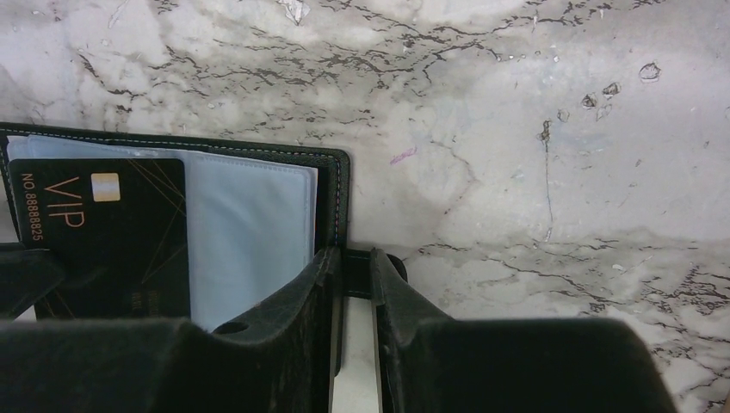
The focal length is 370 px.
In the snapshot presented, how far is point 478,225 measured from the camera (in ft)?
0.468

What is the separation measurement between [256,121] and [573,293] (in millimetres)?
141

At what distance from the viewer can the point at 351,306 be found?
162mm

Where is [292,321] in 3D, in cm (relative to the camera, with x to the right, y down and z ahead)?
(-1.5, 2.3, 7.6)

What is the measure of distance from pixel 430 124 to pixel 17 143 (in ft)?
0.574

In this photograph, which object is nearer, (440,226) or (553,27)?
(553,27)

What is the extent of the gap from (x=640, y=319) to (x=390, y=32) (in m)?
0.143

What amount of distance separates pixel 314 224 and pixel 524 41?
98mm

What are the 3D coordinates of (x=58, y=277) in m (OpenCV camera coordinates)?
(-0.114, 0.025, 0.136)

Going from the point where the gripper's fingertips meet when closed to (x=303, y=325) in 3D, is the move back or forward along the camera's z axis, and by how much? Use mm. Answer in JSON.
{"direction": "back", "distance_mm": 74}

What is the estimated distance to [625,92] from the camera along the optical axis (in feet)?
0.399

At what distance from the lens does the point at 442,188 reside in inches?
5.55

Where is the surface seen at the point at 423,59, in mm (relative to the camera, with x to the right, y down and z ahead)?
(19, -52, 129)

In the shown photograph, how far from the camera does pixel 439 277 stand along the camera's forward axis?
152 millimetres

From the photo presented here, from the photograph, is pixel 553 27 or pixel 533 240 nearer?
pixel 553 27

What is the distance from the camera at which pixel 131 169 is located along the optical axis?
14.2cm

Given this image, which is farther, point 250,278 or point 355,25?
point 250,278

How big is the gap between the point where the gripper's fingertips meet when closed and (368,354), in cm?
5.1

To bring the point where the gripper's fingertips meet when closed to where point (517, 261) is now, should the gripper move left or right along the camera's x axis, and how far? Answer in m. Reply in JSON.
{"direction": "right", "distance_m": 0.064}

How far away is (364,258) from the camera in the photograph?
15.2cm

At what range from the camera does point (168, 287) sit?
16.0cm

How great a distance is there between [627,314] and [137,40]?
0.715 feet

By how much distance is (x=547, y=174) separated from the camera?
0.133 metres

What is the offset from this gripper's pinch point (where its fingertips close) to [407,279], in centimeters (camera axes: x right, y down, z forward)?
(2.2, 1.0, 0.5)
